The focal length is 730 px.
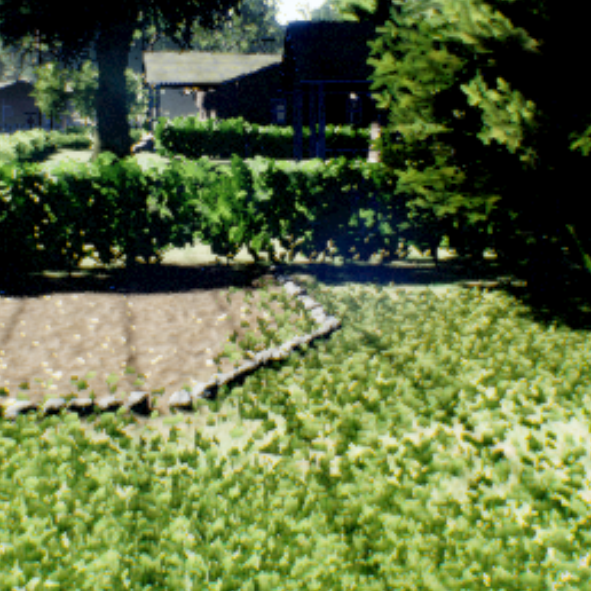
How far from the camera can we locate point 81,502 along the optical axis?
198 inches

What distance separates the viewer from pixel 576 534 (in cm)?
505

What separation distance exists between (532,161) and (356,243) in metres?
3.93

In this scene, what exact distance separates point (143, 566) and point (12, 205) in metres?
9.34

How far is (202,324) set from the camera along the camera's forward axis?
9252mm

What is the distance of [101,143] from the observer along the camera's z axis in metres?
30.6

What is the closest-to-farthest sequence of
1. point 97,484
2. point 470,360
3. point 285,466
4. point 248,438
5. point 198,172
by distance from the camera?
point 97,484, point 285,466, point 248,438, point 470,360, point 198,172

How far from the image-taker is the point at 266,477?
18.1 feet

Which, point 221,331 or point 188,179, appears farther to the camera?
point 188,179

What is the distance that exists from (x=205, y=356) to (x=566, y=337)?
13.8ft

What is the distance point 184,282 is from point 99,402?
4.95 m

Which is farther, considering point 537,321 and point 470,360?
point 537,321

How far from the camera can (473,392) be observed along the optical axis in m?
7.22

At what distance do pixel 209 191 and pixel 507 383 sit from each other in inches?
266

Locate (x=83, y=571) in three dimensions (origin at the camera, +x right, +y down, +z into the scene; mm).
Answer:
(-1193, 1487, 4300)

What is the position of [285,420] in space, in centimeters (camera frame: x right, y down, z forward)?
(-12, 101, 658)

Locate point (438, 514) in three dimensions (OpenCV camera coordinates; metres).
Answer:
(0.90, 1.37, 5.26)

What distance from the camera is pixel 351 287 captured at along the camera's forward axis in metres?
11.1

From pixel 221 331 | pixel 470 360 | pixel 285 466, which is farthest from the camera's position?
pixel 221 331

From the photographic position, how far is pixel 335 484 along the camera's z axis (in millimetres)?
5451

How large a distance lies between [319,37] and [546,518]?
2012cm

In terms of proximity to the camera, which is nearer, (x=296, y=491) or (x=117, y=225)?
(x=296, y=491)

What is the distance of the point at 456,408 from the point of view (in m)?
6.99
